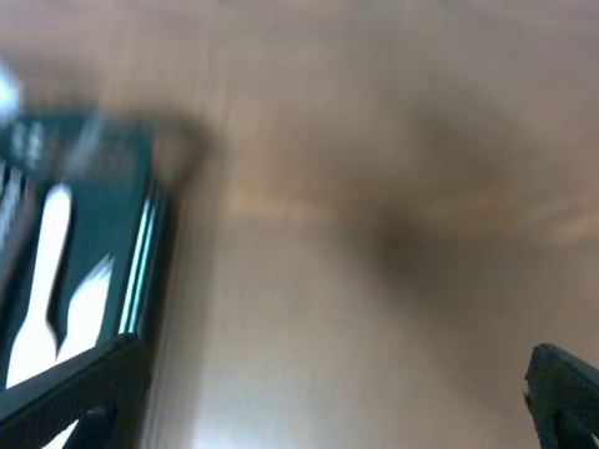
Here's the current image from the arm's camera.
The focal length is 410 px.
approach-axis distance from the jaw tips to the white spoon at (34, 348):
15.2 centimeters
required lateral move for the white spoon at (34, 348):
Left
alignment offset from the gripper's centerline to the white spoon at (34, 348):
21.8 centimeters left, then 13.2 centimeters down
